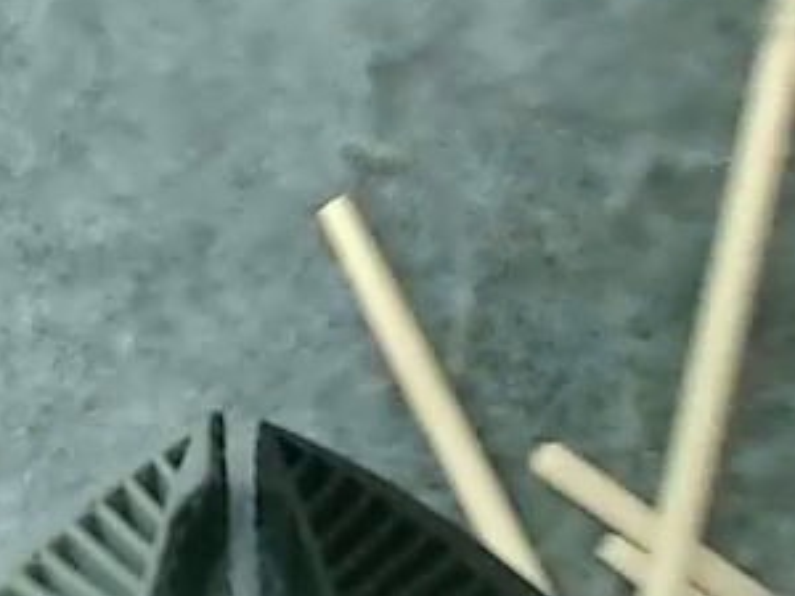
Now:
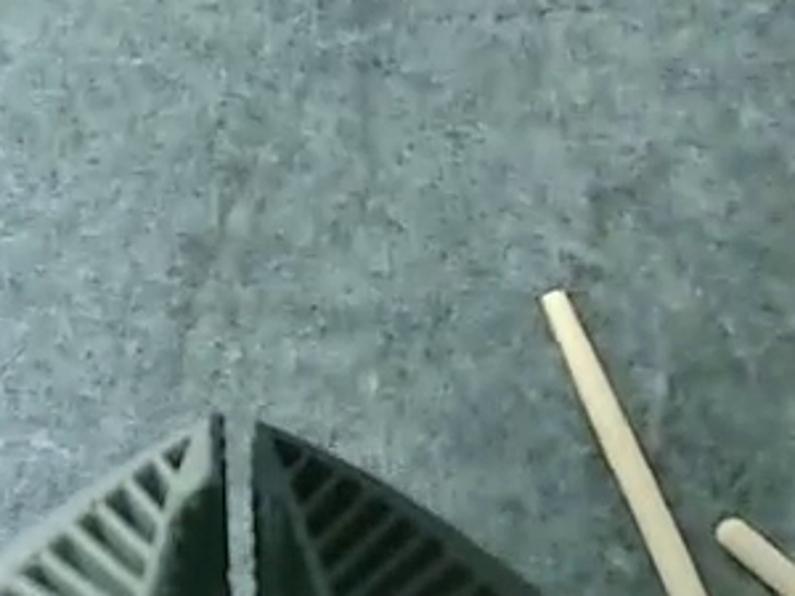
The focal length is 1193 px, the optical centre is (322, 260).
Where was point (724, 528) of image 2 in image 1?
[541, 456]
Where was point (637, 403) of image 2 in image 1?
[439, 320]
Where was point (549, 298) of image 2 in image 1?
[331, 206]
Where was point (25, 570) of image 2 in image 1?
on the gripper
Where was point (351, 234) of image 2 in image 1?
[85, 148]
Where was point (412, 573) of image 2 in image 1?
on the gripper
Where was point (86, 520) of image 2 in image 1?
on the gripper
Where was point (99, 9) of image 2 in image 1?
out of view
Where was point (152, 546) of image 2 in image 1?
on the gripper
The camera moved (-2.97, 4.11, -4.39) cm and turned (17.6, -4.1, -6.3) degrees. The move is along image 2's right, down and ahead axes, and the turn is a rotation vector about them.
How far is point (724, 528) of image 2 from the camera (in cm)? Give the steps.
Same point in image 1: (541, 456)
Lens distortion: small
With the camera's turn undone = (541, 456) rotated by (-17.6, 4.1, 6.3) degrees = (613, 905)
Parallax in y = 905 − 528 = 377 px
Pixels from centre = 905 − 260 = 645 px
Depth = (focal length × move down − pixels from centre × move ahead) ÷ parallax = (1193 × 4.11 − 645 × (-4.39)) ÷ 377 = (4903.23 − (-2831.55)) ÷ 377 = 7734.78 ÷ 377 = 20.5 cm
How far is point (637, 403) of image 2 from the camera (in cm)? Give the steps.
Same point in image 1: (439, 320)
Lens distortion: small
With the camera's turn undone = (439, 320) rotated by (-17.6, 4.1, 6.3) degrees = (508, 726)
Parallax in y = 726 − 403 = 323 px
Pixels from centre = 726 − 260 = 466 px
Depth = (focal length × move down − pixels from centre × move ahead) ÷ parallax = (1193 × 4.11 − 466 × (-4.39)) ÷ 323 = (4903.23 − (-2045.74)) ÷ 323 = 6948.97 ÷ 323 = 21.5 cm
